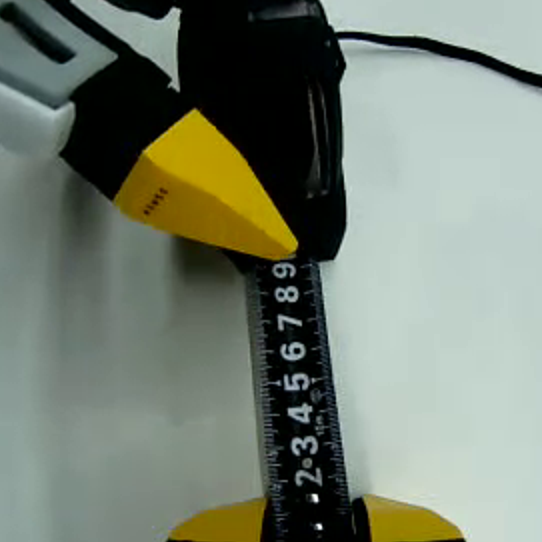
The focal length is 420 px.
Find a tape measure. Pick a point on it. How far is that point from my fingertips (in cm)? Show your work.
Where the fingertips would meet: at (332, 494), depth ~ 12.5 cm
Tape measure: at (309, 505), depth ~ 11.1 cm
Forward = object depth - fingertip depth = 11.1 - 12.5 = -1.4 cm
Right of the fingertips ~ -0.7 cm
Down from the fingertips ~ -0.4 cm
Total distance = sqrt(forward**2 + right**2 + down**2) = sqrt((-1.4)**2 + (-0.7)**2 + (-0.4)**2) = 1.6 cm
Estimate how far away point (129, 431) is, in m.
0.136
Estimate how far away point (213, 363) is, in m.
0.144
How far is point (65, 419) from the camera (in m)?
0.138
